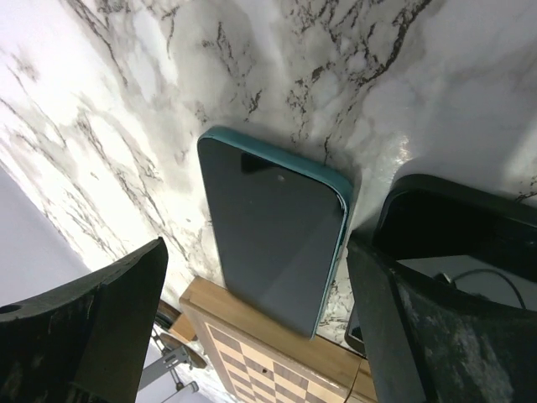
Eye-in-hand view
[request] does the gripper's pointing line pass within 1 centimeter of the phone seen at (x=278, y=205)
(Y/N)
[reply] N
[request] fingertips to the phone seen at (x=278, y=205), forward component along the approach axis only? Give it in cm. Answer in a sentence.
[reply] The phone seen at (x=278, y=205) is 1.0 centimeters ahead.
